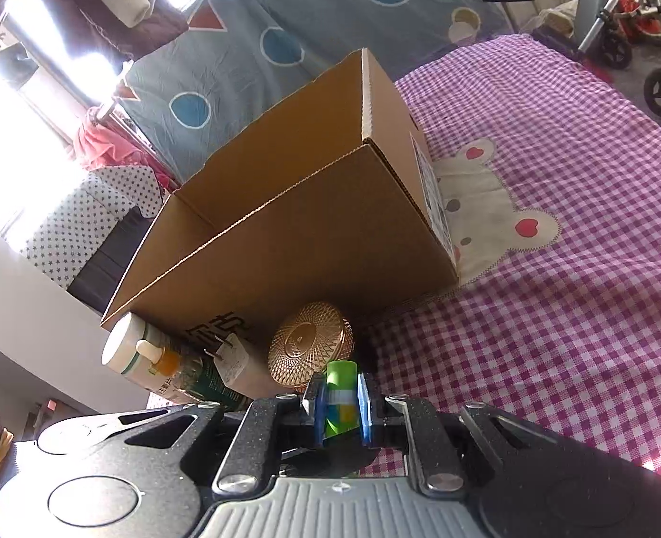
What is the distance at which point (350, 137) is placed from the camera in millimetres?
343

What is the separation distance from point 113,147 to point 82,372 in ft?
4.022

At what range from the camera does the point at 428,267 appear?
0.642 ft

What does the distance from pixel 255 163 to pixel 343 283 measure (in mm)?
229

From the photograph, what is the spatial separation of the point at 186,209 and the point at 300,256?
0.948 ft

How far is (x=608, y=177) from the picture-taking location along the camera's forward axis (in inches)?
6.74

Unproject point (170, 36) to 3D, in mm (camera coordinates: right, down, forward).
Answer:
(-555, -814, 953)

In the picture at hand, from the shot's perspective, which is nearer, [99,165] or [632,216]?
[632,216]

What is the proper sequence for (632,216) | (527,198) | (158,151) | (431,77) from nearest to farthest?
(632,216)
(527,198)
(431,77)
(158,151)

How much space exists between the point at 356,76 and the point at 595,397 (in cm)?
30.7

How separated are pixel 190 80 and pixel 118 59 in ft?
1.624

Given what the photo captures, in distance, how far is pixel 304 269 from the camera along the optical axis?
0.202 m

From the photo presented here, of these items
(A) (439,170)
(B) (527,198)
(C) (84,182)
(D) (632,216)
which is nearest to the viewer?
(D) (632,216)

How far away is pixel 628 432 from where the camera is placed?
0.097m

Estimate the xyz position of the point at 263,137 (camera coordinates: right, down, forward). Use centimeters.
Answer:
(-7.0, -13.9, 35.3)

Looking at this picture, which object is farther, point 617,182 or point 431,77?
point 431,77

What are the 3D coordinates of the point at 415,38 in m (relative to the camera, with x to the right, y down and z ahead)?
(0.323, -0.921, 1.175)

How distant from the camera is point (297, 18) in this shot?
1149mm

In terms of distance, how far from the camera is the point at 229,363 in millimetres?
221

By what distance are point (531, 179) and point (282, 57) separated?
1.368m

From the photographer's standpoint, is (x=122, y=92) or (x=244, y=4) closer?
(x=244, y=4)

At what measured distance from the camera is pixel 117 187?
112.1cm

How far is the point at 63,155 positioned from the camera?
150.7 centimetres
